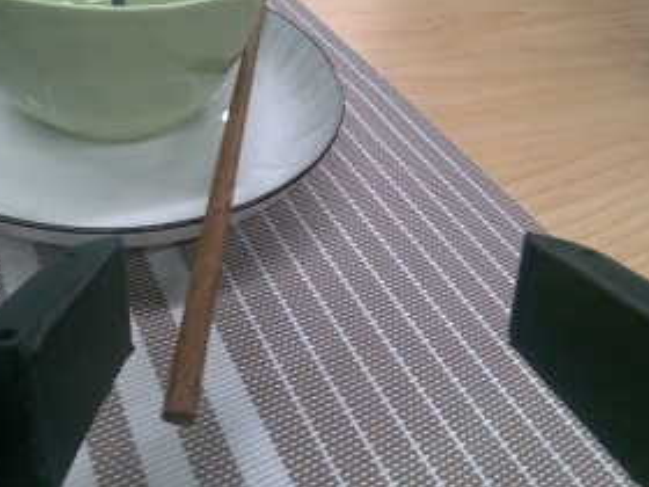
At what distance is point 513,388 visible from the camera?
0.172 meters

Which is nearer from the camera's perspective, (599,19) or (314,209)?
(314,209)

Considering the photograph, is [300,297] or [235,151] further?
[300,297]

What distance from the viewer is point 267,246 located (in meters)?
0.186

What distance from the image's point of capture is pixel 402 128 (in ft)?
0.850

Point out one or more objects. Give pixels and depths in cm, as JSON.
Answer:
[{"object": "green bowl", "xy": [91, 45], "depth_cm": 13.7}, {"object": "striped mat", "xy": [381, 339], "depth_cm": 17.2}]

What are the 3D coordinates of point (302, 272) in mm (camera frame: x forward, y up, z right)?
(183, -10, -8)

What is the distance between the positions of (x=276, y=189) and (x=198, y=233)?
28 mm

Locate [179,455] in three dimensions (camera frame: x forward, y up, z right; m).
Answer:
(0.131, -0.057, -0.039)

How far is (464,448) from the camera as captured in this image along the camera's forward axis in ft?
0.503

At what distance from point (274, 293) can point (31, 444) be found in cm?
11.4

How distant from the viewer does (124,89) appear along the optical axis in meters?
0.157

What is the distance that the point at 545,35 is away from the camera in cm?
38.4

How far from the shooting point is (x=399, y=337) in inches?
6.85

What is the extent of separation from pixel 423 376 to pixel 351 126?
133 mm

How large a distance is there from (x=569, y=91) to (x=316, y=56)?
187mm

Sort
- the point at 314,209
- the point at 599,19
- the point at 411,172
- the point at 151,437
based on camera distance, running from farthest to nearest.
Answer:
the point at 599,19 → the point at 411,172 → the point at 314,209 → the point at 151,437

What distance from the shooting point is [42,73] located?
146 millimetres
